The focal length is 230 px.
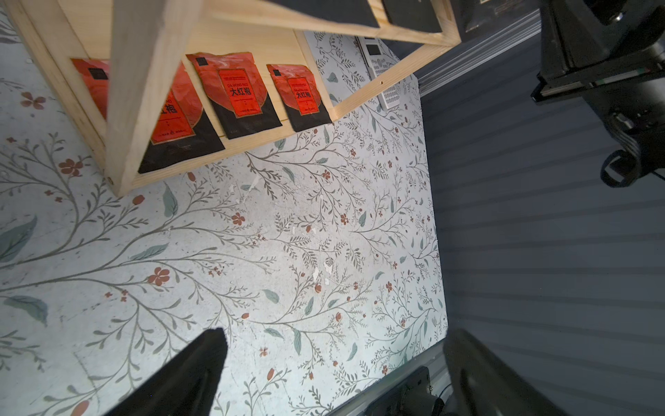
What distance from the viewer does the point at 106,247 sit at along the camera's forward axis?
0.619 ft

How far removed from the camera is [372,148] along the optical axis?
1.610ft

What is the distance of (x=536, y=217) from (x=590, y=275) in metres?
0.14

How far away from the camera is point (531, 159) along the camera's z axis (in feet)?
1.86

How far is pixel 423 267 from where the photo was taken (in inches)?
21.94

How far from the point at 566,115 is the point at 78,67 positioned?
0.82 metres

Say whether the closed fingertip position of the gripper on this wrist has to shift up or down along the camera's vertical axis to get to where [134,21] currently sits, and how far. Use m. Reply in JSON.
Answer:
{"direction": "up", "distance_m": 0.097}

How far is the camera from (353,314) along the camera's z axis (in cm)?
37.2

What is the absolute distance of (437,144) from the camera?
2.414 ft

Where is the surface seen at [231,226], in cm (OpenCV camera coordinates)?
(-11.3, 2.0, 26.1)

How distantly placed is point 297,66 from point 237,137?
0.16 metres

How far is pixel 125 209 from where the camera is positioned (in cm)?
20.1

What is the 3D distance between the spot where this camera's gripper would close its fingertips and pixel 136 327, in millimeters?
195

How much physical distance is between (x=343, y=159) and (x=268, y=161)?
0.15 meters

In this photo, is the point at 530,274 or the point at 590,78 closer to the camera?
the point at 590,78

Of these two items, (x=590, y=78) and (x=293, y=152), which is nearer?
(x=590, y=78)

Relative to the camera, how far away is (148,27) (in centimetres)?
6.0

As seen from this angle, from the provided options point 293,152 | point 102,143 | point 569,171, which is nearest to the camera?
point 102,143

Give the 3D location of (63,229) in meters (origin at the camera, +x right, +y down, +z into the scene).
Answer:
(-0.202, 0.015, 0.174)

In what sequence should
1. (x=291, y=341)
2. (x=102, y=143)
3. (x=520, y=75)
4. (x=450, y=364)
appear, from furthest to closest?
1. (x=520, y=75)
2. (x=291, y=341)
3. (x=102, y=143)
4. (x=450, y=364)

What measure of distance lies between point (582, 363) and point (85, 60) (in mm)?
862

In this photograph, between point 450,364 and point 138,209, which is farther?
point 138,209

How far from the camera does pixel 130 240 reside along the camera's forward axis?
0.20m

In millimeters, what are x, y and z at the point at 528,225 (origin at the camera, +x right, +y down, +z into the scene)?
(472, 39, 559)

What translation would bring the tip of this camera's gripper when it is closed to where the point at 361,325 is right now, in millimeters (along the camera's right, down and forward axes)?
(48, 129, 284)

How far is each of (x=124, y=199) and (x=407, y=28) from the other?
0.25m

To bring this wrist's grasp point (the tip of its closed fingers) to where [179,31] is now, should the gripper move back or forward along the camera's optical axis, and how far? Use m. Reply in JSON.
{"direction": "back", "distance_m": 0.034}
